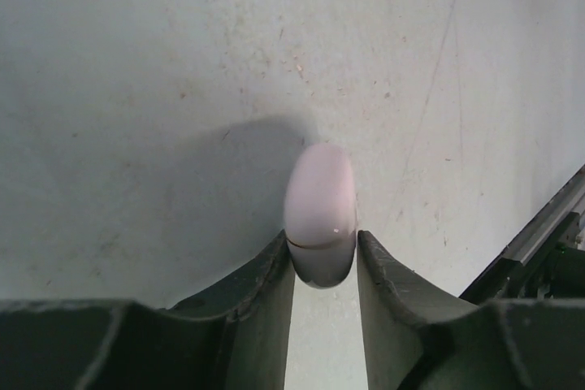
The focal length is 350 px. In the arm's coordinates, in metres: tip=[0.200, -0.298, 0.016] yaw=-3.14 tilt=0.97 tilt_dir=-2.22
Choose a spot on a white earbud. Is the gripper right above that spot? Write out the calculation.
White earbud: pixel (320, 215)
Going straight down, the gripper lands at: (302, 231)
Gap right in the picture ≈ -0.021 m (as if seen from straight overhead; perspective puts the point's pixel right of the landing spot)
Gap up in the picture ≈ 0.017 m
Picture right, in the arm's axes = (cos(yaw), sin(yaw)) = (cos(-3.14), sin(-3.14)) = (-1.000, -0.002)
Picture up, in the arm's axes = (-sin(yaw), cos(yaw)) = (0.002, -1.000)
Move = gap right · picture right + gap up · picture up = -0.021 · (-1.000, -0.002) + 0.017 · (0.002, -1.000) = (0.021, -0.017) m
New position = tip + move = (0.200, -0.298) + (0.021, -0.017) = (0.221, -0.315) m
Length of the move = √(0.021² + (-0.017)²) = 0.027 m
Lined up (within 0.02 m)? 0.027 ≥ 0.02, so no
